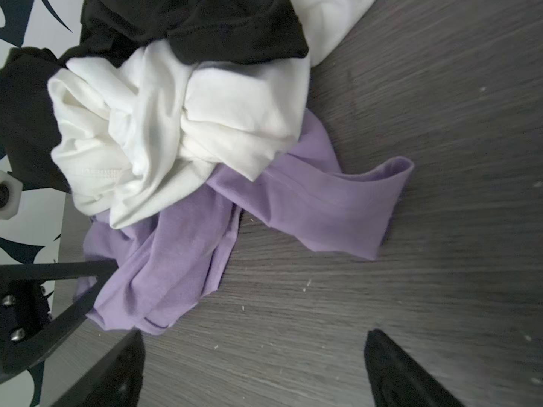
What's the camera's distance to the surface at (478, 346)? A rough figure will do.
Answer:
11 centimeters
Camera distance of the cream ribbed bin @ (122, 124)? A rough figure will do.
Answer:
Not in view
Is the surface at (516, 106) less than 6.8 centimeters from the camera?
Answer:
No
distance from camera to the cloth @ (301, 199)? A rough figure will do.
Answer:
16 centimeters
